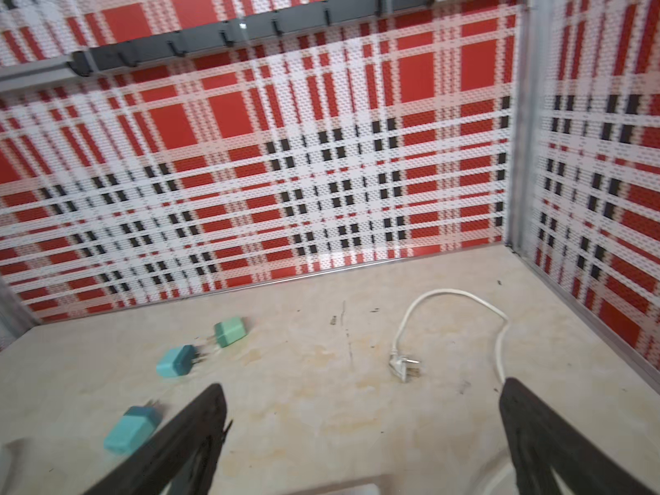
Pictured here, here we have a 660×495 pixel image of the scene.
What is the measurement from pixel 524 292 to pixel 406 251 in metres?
0.273

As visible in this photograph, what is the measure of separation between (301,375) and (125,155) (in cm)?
53.8

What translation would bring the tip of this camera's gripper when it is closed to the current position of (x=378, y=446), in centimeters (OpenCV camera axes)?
(4.7, 15.8, 21.4)

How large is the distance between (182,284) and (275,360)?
1.367ft

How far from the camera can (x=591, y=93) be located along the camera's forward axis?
0.364 metres

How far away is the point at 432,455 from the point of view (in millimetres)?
285

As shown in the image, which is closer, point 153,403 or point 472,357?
point 472,357

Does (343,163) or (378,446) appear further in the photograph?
(343,163)

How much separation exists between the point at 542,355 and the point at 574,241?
0.234m

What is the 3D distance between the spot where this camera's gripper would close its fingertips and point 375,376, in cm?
31.6

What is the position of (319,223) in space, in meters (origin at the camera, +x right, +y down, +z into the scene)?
(-0.019, -0.053, 0.659)

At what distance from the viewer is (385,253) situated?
2.219ft

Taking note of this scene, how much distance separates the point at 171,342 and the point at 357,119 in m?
0.536

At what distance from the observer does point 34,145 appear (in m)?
0.596

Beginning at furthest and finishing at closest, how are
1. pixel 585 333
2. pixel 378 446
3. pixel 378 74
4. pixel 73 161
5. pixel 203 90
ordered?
1. pixel 73 161
2. pixel 203 90
3. pixel 378 74
4. pixel 585 333
5. pixel 378 446

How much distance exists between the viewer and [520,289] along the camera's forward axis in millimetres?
448

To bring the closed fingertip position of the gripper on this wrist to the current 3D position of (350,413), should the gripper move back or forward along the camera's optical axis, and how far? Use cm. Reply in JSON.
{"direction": "forward", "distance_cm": 25.4}

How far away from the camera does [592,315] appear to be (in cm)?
42.3

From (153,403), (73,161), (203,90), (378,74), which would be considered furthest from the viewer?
(73,161)

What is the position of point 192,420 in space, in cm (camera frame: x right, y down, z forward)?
(-3.7, 4.4, 8.2)

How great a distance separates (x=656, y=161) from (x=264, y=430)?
57.0 cm

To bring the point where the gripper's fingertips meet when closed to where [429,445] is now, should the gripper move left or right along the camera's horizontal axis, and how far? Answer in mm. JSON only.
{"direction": "right", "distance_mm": 99}

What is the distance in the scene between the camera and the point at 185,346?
49.4 cm

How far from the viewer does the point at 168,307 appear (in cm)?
67.0

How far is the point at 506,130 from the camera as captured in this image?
0.525m

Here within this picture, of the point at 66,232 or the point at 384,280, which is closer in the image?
the point at 384,280

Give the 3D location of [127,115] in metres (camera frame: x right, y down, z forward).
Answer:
(-0.378, -0.234, 0.564)
